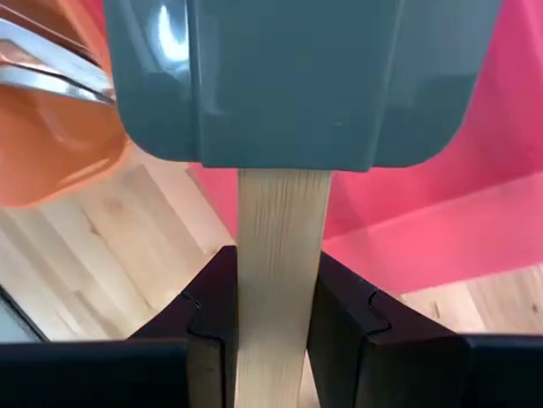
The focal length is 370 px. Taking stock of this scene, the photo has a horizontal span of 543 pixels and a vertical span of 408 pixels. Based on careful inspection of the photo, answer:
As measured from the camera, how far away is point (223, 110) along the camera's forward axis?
66 mm

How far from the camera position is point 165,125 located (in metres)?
0.068

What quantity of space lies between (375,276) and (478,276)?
0.068m

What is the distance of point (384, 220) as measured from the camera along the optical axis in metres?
0.266

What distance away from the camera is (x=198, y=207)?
299mm

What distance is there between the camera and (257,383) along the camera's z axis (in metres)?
0.098

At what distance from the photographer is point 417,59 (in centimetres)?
6.4

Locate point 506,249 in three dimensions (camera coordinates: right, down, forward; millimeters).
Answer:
(148, 29, 249)

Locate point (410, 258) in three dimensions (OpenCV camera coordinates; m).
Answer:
(0.093, 0.036, 0.260)

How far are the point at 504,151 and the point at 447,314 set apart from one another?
0.127m

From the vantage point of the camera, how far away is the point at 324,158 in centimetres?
7.0

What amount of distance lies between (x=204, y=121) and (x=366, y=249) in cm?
21.9

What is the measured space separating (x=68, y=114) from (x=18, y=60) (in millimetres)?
53

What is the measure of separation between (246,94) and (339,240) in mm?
225

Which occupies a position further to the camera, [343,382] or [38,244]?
[38,244]

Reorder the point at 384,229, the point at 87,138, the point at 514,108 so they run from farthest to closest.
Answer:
the point at 87,138 → the point at 384,229 → the point at 514,108

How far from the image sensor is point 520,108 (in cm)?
21.9

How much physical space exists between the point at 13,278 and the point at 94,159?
231 mm

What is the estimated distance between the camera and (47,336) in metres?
0.433

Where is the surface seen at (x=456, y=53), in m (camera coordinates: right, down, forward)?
(0.030, -0.025, 0.063)

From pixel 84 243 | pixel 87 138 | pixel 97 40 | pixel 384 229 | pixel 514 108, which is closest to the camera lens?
pixel 97 40

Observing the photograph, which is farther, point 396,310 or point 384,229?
point 384,229

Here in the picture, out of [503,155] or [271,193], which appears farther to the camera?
[503,155]
